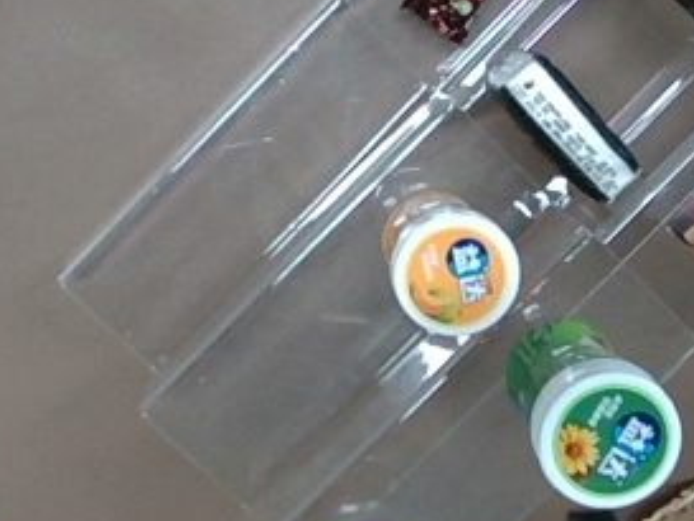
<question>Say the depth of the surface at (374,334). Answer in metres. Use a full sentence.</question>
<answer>The surface at (374,334) sits 0.595 metres from the camera.</answer>
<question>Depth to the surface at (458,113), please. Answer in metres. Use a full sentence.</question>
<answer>The z-distance from the camera to the surface at (458,113) is 0.566 metres.</answer>
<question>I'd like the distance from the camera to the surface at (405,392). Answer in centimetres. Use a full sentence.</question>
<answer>The z-distance from the camera to the surface at (405,392) is 58.8 centimetres.</answer>
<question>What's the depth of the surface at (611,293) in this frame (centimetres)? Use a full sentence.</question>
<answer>The surface at (611,293) is at a depth of 57.3 centimetres.</answer>
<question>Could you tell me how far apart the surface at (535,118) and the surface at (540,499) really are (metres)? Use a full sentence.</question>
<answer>The surface at (535,118) and the surface at (540,499) are 0.268 metres apart.</answer>
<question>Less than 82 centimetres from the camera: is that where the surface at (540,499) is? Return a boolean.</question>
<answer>true</answer>
